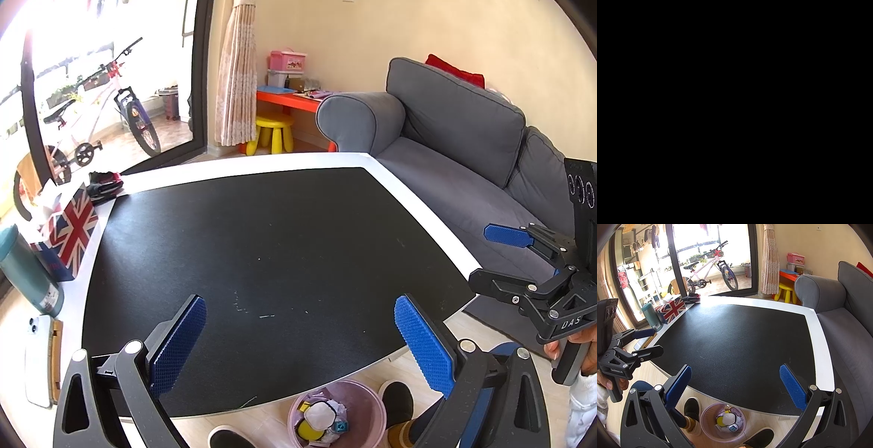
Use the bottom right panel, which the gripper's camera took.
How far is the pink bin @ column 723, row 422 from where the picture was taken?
About 0.463 metres

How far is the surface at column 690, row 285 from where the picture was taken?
About 1.488 metres

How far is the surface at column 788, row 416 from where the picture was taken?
About 0.176 metres

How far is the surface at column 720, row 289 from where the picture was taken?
About 1.611 metres

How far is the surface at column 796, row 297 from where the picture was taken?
About 1.281 metres

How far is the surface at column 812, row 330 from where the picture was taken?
About 0.362 metres

